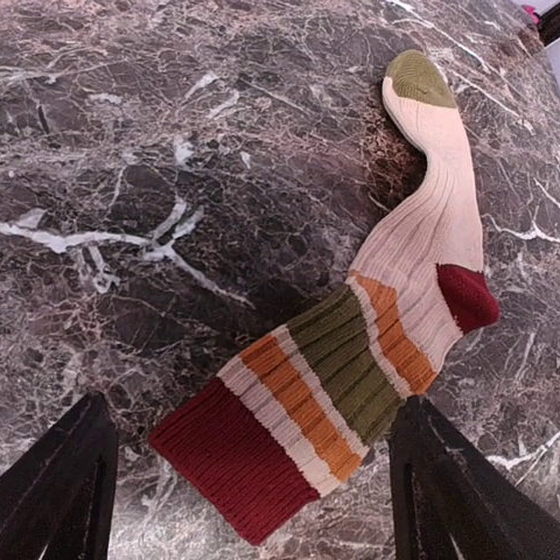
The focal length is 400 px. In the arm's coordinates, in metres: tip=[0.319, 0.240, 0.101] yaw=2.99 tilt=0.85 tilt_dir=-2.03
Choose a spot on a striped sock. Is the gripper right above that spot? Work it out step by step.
Striped sock: at (375, 338)
Going straight down, the gripper lands at: (184, 391)
Gap right in the picture: about 0.089 m
Gap up in the picture: about 0.023 m
Picture right, in the arm's axes = (cos(yaw), sin(yaw)) = (cos(2.99), sin(2.99)) = (-0.989, 0.151)
Picture up, in the arm's axes = (-sin(yaw), cos(yaw)) = (-0.151, -0.989)
Move = gap right * picture right + gap up * picture up = 0.089 * (-0.989, 0.151) + 0.023 * (-0.151, -0.989) = (-0.091, -0.009) m
Goal = tip + move = (0.319, 0.240) + (-0.091, -0.009) = (0.228, 0.231) m
Distance to move = sqrt((-0.091)^2 + (-0.009)^2) = 0.091 m
Lined up (within 0.02 m)? 0.091 >= 0.02, so no
